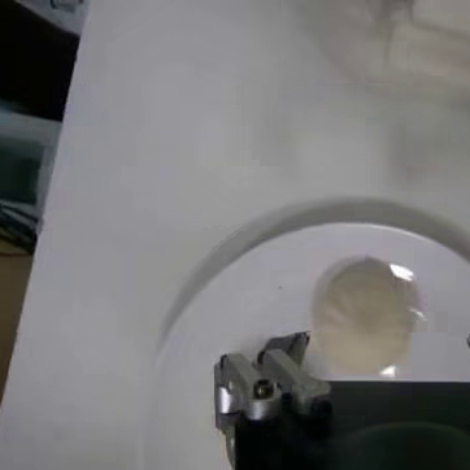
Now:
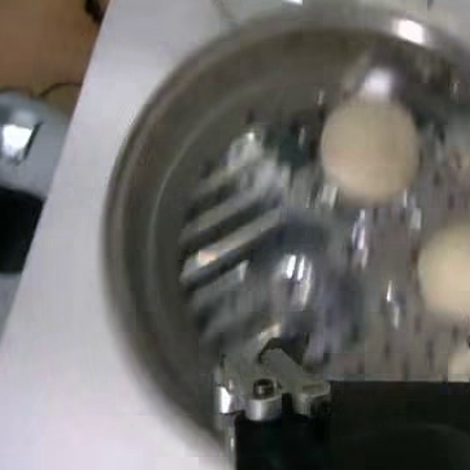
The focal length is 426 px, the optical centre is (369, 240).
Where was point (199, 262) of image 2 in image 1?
out of view
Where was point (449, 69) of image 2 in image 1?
out of view
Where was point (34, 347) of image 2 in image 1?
[111, 37]
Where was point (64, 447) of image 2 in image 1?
[155, 149]
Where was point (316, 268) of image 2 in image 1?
out of view
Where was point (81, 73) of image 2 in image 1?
out of view
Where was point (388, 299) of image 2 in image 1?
out of view
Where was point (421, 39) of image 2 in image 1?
out of view
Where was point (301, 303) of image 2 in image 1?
out of view
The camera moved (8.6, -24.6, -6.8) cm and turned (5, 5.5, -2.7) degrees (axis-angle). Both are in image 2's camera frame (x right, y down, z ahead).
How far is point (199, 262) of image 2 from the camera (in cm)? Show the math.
Same point in image 1: out of view, so can't triangulate
Depth ≈ 30.3 cm
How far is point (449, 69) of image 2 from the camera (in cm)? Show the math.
Same point in image 1: out of view, so can't triangulate
Depth ≈ 30.2 cm
